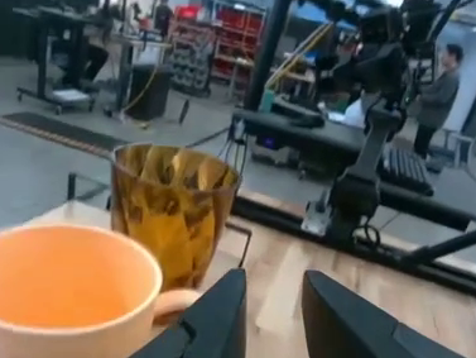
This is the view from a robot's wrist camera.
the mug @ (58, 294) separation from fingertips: 15.1 cm
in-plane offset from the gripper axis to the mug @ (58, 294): 10.5 cm left, then 5.7 cm down
